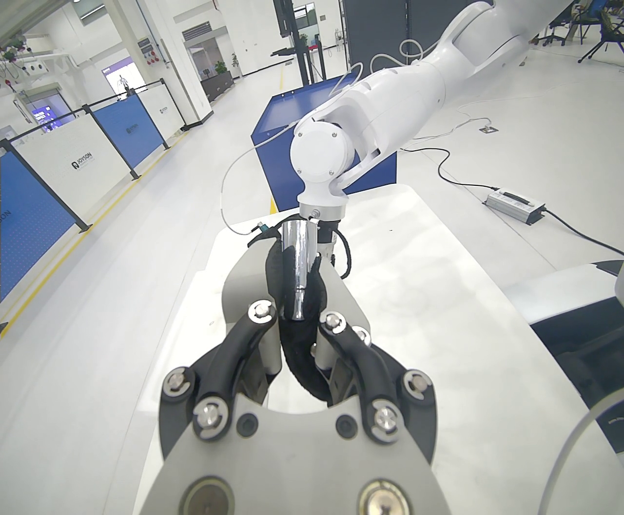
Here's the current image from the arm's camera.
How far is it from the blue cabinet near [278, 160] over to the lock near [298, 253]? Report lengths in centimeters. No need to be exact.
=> 67 cm
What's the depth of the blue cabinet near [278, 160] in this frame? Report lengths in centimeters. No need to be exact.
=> 70 cm
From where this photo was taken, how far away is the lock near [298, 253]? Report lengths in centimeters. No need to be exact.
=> 11 cm
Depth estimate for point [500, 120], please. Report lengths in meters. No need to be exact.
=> 2.09 m
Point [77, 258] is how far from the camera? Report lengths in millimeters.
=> 2322 mm
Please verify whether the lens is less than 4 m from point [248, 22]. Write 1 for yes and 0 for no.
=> 0
